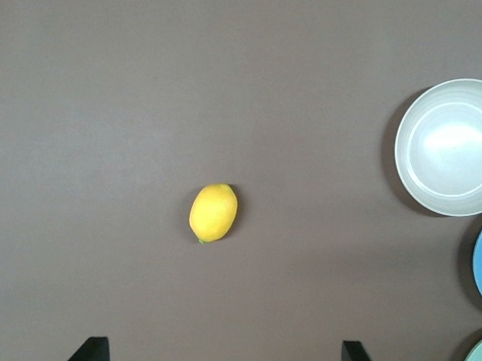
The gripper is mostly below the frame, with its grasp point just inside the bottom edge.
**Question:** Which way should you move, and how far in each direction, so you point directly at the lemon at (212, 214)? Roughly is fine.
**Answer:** Just 0.04 metres to the left and 0.02 metres up.

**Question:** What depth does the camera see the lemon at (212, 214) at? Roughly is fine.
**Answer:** 0.54 metres or so.

